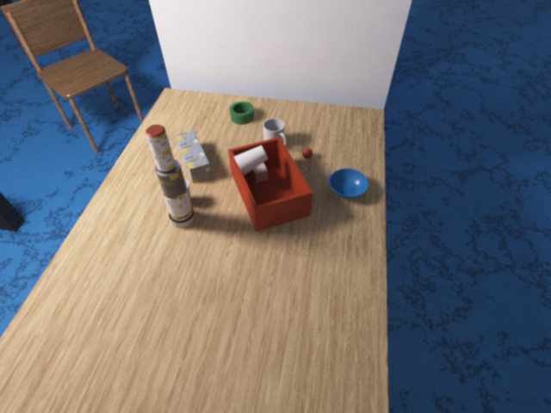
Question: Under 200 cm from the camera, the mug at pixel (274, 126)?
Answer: yes

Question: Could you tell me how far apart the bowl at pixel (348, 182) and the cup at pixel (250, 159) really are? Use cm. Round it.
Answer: Around 38 cm.

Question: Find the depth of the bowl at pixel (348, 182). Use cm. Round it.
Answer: Roughly 138 cm.

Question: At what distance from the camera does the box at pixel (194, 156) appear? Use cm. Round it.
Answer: Maybe 138 cm.

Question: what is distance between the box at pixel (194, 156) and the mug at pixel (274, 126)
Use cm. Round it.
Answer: My estimate is 36 cm.

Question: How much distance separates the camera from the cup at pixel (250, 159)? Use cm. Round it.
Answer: That's 126 cm.

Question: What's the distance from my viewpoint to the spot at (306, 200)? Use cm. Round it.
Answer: Looks like 122 cm.

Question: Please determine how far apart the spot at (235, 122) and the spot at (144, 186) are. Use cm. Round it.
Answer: Just about 49 cm.

